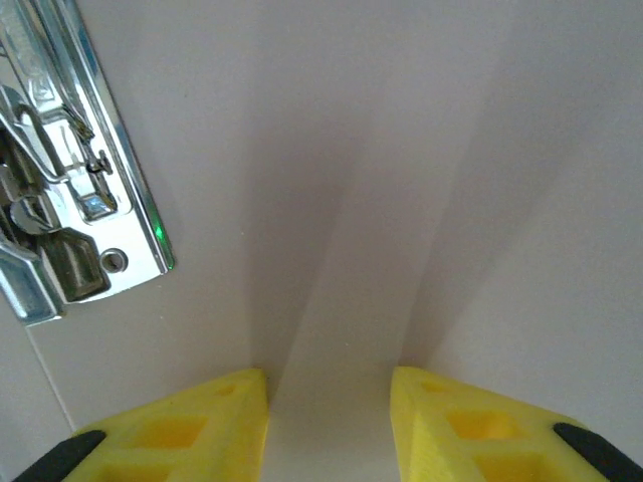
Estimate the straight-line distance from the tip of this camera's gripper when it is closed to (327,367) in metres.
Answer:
0.005

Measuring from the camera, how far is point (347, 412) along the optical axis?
97 millimetres

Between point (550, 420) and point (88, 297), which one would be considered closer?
point (550, 420)

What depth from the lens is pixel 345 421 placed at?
0.318ft

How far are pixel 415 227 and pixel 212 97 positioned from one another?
5.2cm

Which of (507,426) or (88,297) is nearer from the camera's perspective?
(507,426)

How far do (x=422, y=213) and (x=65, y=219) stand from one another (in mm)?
78

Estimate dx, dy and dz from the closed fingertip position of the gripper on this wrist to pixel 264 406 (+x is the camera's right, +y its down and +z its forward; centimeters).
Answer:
(-1.5, 0.3, -0.4)

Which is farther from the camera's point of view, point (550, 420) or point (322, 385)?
point (322, 385)

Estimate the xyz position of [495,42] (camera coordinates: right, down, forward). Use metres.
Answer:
(0.037, -0.042, 0.082)

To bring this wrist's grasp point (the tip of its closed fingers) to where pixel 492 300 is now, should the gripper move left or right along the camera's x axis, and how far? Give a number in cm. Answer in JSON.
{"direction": "right", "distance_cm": 3.9}

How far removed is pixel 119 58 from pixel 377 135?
56 mm

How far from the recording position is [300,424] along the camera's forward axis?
97 mm

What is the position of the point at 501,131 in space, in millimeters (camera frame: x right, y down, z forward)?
(39, -24, 86)

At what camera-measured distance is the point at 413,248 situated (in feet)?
0.294

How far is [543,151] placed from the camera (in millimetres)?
87

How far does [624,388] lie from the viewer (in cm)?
9.9

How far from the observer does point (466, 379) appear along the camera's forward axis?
96mm

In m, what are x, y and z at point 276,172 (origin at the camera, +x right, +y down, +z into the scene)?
(-0.010, -0.015, 0.086)

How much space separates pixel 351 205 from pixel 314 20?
39 millimetres

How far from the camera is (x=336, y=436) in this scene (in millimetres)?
98

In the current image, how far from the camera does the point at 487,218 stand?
89 mm

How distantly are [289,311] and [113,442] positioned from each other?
0.138ft

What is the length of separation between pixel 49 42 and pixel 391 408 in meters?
0.107
